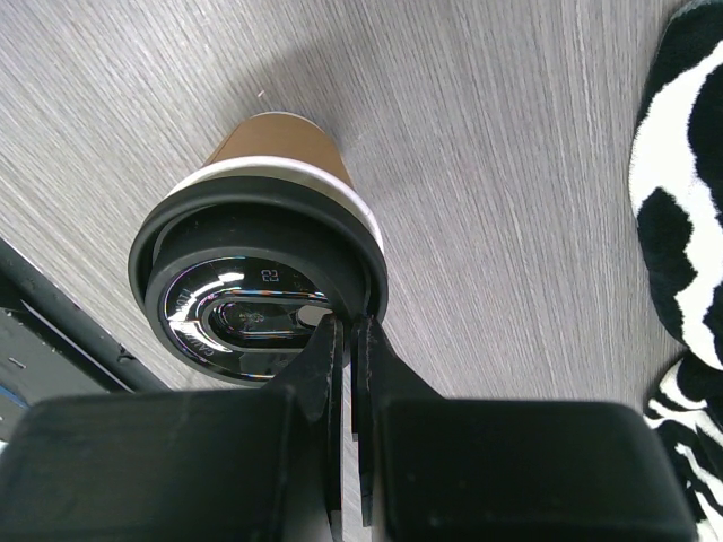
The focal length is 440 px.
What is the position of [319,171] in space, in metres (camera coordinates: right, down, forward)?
(-0.015, -0.033, 0.147)

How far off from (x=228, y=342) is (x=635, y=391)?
1.344 feet

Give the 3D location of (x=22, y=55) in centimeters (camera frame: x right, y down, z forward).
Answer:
(-15.3, -9.7, 19.7)

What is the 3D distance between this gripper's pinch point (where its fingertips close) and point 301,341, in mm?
20

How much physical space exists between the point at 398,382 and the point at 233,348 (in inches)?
3.28

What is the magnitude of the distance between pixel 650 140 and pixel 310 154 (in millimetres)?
198

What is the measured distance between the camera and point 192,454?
1.25 inches

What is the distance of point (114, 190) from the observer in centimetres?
24.0

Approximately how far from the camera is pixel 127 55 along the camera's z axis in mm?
201

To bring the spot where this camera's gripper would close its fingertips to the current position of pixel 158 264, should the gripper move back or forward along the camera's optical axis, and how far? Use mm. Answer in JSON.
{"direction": "back", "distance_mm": 19}

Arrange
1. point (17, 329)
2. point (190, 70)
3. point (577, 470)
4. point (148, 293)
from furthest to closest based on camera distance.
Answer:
point (17, 329)
point (190, 70)
point (148, 293)
point (577, 470)

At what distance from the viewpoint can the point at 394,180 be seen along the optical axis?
0.25 meters

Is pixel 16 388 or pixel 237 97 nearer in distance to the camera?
pixel 237 97

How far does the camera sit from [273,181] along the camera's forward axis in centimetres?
12.8

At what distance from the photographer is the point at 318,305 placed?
139 millimetres

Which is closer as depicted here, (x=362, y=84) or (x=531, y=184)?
(x=362, y=84)

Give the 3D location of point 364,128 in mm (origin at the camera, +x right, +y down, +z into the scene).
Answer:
(1, -75, 233)

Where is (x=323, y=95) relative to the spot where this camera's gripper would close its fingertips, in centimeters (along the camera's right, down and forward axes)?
(-1.7, -10.6, 7.1)

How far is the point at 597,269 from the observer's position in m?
0.31

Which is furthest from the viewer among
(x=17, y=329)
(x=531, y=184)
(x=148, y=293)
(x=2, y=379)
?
(x=2, y=379)

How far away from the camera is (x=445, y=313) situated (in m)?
0.32

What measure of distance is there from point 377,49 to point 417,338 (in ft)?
0.67

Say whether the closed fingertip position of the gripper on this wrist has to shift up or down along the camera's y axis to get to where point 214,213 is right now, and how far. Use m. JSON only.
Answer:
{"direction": "up", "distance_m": 0.035}

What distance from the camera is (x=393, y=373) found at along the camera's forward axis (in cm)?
9.1

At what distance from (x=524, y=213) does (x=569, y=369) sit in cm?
17.9

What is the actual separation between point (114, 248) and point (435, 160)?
0.644ft

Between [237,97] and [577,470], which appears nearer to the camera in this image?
[577,470]
